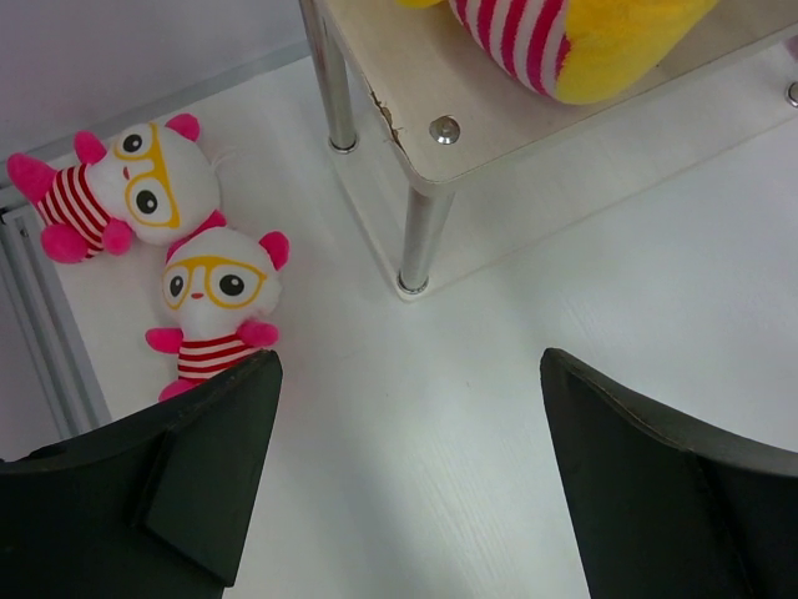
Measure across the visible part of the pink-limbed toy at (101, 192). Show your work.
Physical size ≈ 17.5 cm
Endpoints: (35, 206), (212, 170)
Size in the image = sqrt((212 - 35)^2 + (206 - 170)^2) = 181 px
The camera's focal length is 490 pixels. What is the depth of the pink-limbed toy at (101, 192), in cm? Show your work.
Distance = focal length * physical size / size in the image = 490 * 17.5 / 181 = 47.4 cm
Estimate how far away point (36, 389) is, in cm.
51.5
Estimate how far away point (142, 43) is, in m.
0.495
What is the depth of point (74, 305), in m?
0.522
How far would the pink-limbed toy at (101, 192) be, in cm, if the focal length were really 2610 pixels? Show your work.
Distance = focal length * physical size / size in the image = 2610 * 17.5 / 181 = 252.3 cm
